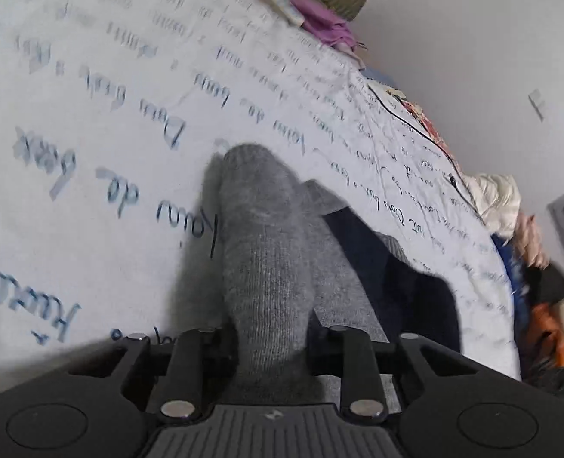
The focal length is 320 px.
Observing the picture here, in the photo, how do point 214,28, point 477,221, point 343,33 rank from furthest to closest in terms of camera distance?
point 343,33
point 477,221
point 214,28

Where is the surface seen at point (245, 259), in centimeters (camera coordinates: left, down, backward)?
(1.4, 1.1, -12.1)

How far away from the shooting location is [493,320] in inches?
15.15

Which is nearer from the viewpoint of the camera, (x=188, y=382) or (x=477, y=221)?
(x=188, y=382)

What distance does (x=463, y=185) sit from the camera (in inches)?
22.75

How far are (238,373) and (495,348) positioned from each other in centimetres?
42.0

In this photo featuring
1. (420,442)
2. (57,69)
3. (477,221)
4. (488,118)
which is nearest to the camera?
(420,442)

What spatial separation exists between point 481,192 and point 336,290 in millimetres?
699

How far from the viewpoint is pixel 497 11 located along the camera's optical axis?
3.987 ft

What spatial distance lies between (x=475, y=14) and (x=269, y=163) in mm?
2000

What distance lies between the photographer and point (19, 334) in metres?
0.073

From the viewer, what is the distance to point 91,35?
0.150m

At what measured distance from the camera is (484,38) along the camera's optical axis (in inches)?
52.26

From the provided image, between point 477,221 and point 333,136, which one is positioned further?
point 477,221

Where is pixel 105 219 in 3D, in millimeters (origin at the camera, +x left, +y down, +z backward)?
(70, -4, -114)

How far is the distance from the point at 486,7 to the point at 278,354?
2.116 m

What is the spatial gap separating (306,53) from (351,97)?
8.9cm

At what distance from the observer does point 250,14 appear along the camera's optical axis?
34.8 centimetres

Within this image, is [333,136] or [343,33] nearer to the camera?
[333,136]

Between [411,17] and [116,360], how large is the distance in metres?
2.070

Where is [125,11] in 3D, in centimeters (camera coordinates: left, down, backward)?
(11.9, -17.0, -18.5)

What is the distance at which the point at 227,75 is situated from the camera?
234 millimetres

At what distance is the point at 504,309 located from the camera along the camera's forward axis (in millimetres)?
437
